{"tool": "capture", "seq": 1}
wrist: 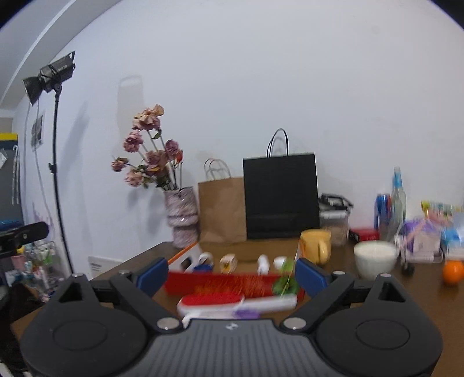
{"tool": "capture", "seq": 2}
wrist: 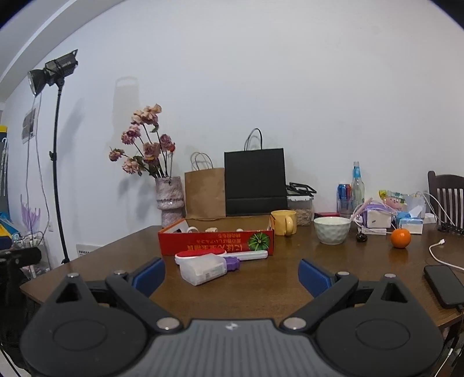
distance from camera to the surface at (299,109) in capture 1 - 0.754 m
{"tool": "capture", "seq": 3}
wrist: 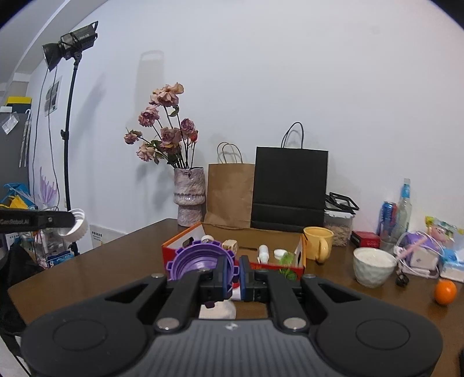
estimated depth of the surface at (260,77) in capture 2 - 0.916 m
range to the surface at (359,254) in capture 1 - 0.439 m
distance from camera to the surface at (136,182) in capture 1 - 0.784 m
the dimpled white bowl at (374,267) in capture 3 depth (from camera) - 0.404 m
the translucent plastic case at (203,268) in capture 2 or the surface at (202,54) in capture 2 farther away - the surface at (202,54) in capture 2
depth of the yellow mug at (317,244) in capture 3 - 0.585 m
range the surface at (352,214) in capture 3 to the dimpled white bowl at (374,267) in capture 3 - 0.298 m
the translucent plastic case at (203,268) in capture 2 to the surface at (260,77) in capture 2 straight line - 0.931 m
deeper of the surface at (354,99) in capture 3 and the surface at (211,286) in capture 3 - the surface at (354,99) in capture 3
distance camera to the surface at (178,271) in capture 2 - 0.499 m
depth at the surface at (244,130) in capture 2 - 0.975 m
